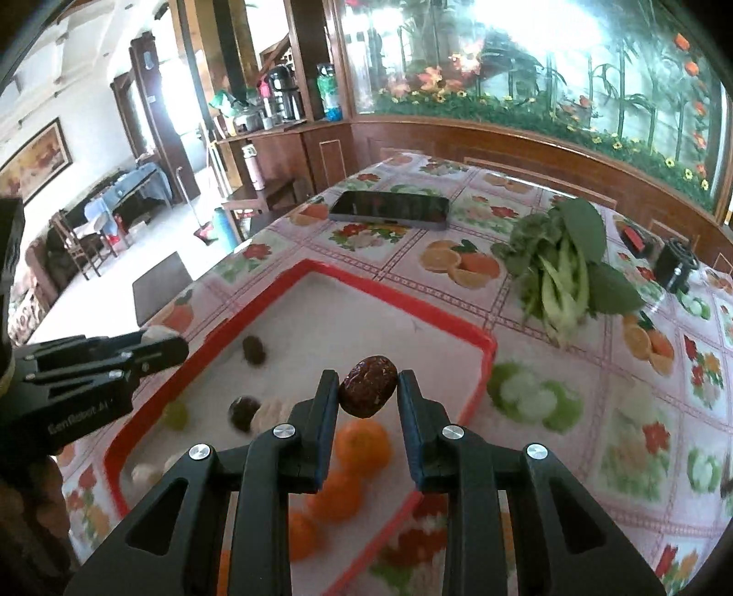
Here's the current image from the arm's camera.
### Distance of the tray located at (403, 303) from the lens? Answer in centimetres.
23.0 cm

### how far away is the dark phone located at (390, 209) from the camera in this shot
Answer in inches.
14.4 in

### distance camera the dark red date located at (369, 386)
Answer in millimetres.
113 mm

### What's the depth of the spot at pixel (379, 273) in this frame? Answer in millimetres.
295 mm

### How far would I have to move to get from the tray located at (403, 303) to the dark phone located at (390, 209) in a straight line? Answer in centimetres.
18.7 cm

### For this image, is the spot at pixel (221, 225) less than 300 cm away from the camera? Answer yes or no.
yes

